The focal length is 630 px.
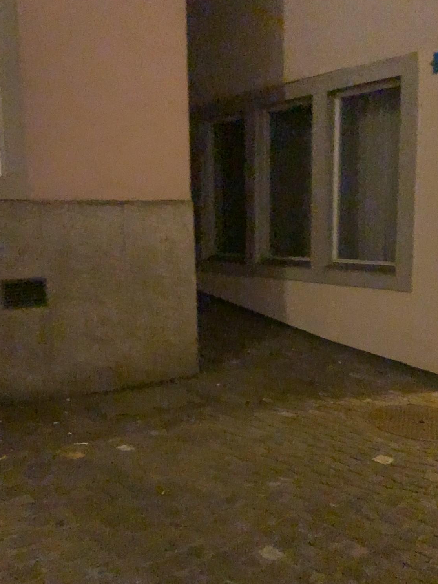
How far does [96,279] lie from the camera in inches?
181

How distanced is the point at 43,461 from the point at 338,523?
1.54 meters

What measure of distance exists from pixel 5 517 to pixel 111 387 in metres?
2.02

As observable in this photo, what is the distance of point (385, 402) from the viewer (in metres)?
4.43

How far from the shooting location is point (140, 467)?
3240 millimetres

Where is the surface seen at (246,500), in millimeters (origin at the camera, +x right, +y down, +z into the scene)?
(130, 979, 2933)

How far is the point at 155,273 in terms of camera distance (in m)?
4.85

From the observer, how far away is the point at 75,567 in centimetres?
232

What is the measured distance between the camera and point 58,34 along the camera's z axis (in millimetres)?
4292

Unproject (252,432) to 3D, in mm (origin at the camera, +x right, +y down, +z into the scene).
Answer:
(204, 853, 3795)

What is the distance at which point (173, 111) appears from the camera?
487cm

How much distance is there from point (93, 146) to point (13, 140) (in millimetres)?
562

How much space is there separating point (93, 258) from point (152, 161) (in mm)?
882

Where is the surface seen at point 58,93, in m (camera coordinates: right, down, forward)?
(-1.11, -1.37, 4.34)

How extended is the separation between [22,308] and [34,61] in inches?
65.9

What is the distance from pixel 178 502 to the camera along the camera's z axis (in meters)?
2.87

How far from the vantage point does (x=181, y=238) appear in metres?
4.96

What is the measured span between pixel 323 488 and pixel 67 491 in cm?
124
